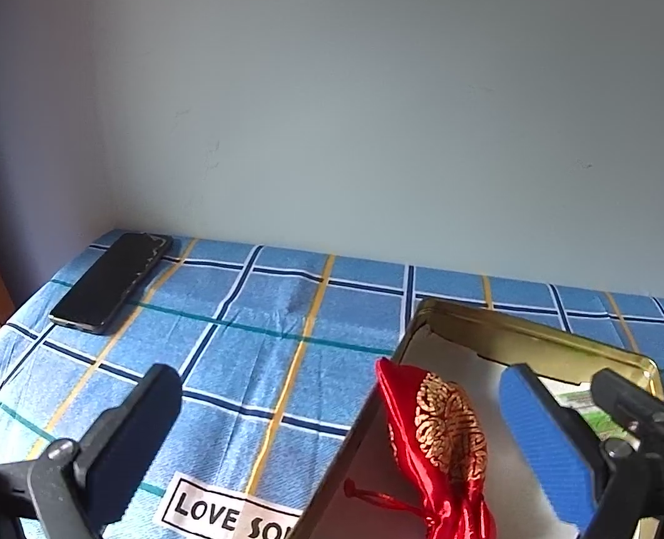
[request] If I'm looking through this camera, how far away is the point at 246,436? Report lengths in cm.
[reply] The depth is 22 cm.
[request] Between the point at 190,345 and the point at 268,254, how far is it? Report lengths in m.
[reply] Straight line: 0.14 m.
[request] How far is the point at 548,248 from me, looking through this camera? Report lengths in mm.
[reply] It's 346 mm away.
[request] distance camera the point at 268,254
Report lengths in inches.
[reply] About 15 in.
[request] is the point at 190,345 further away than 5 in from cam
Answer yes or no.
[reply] Yes
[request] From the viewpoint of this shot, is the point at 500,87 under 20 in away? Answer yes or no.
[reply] Yes
